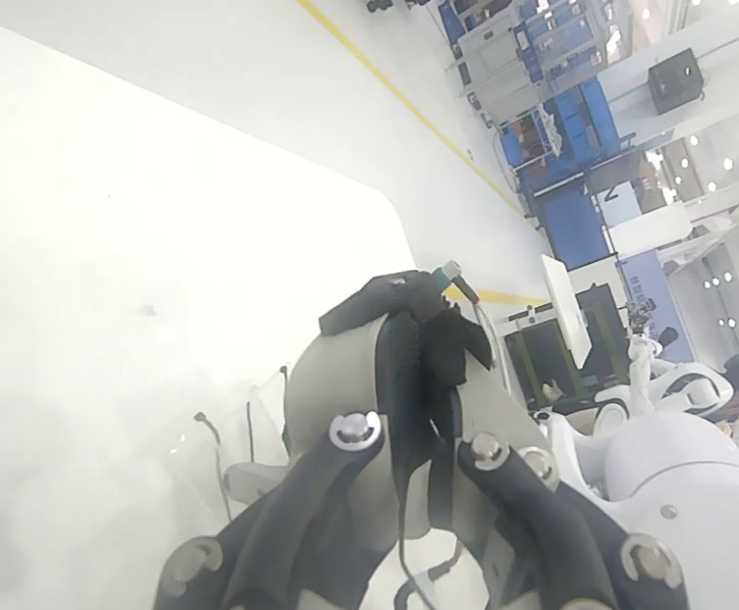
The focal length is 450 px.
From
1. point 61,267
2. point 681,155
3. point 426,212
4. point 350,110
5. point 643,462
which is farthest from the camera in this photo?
point 681,155

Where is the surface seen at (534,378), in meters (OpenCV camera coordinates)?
(1.186, 0.532, 3.052)

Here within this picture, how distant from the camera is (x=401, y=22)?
12.424ft

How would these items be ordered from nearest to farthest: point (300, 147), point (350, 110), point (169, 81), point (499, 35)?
point (169, 81) → point (300, 147) → point (350, 110) → point (499, 35)

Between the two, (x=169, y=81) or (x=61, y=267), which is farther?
(x=169, y=81)

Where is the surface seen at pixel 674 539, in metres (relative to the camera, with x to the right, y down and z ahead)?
(0.129, 0.099, 0.169)

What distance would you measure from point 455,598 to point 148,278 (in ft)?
1.501

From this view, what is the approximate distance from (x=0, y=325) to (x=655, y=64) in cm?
558.6

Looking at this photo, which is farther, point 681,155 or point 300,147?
point 681,155

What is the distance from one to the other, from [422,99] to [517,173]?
2.142 metres

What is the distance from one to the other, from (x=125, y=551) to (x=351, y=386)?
0.221 meters

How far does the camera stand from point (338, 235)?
58.0cm

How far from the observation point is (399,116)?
3085 mm

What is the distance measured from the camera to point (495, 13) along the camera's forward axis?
15.385 ft

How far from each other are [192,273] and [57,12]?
122.2 cm

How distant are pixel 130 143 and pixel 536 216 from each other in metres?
5.543

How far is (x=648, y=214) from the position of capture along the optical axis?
543.2cm

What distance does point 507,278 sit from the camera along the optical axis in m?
4.016

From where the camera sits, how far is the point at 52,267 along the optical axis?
0.954ft

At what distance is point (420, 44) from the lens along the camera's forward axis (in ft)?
13.417

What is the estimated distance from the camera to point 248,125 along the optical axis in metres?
1.703

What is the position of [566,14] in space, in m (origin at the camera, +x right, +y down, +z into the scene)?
(2.015, -2.904, 4.514)
